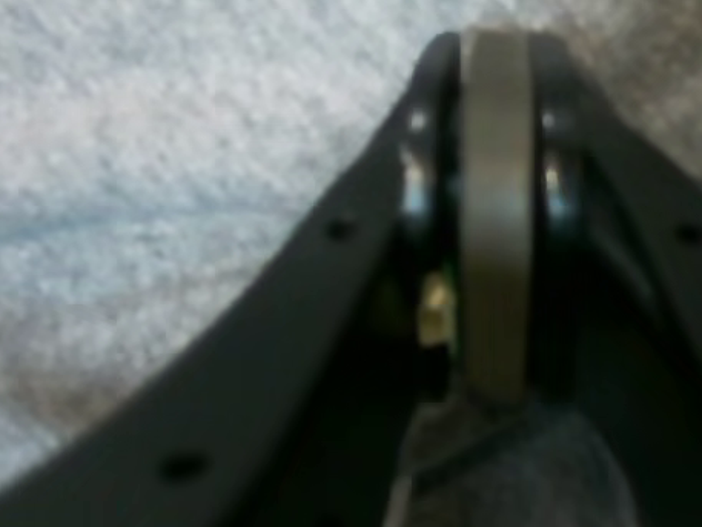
1. When you look at this photo, can you tell me which of the two, the point at x=237, y=489 or the point at x=163, y=33, is positioned farther away from the camera that took it?
point at x=163, y=33
2. Distance from the point at x=690, y=518 to the point at x=443, y=169? (in meters) Just the number.
0.044
3. The point at x=223, y=25 farther than the point at x=443, y=169 by? (in meters) Just the number.
0.037
4. Distance from the point at x=306, y=71 to the point at x=223, y=25? (in meters) Just the number.
0.015
5. Along the viewing direction, how far away is the point at x=218, y=500? (in meters) Just the number.
0.059
6. Nearer to camera: the point at x=690, y=518, or the point at x=306, y=71?
point at x=690, y=518
7. How far from the point at x=163, y=33 is the point at x=218, y=500? (in meters) Just the number.
0.092
